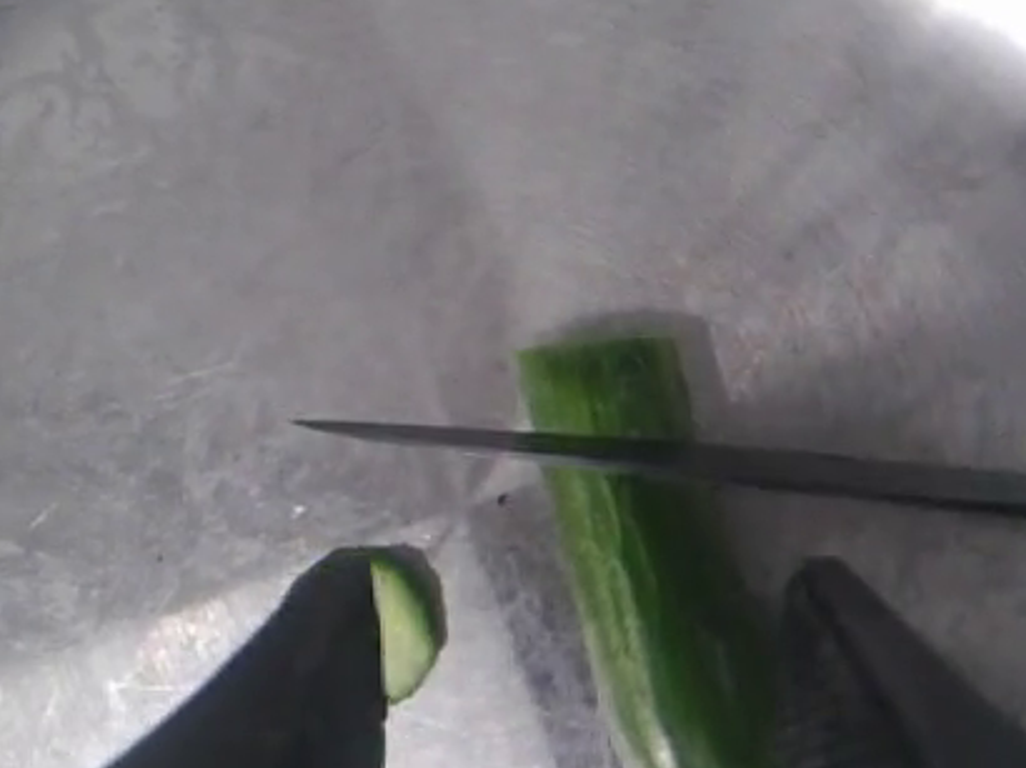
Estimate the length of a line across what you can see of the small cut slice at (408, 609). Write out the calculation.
Actual span ~ 2.1 cm
Endpoints: (402, 550), (418, 687)
Span in pixels = sqrt((418 - 402)**2 + (687 - 550)**2) = 138 px
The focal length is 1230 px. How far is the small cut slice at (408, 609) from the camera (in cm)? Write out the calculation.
Distance = focal length * actual span / span in pixels = 1230 * 2.1 / 138 = 18.7 cm
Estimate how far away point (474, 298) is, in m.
0.197
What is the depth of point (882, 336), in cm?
19.4
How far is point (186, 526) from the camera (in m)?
0.195
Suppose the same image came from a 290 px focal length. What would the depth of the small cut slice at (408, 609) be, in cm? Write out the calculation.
Distance = focal length * actual span / span in pixels = 290 * 2.1 / 138 = 4.4 cm
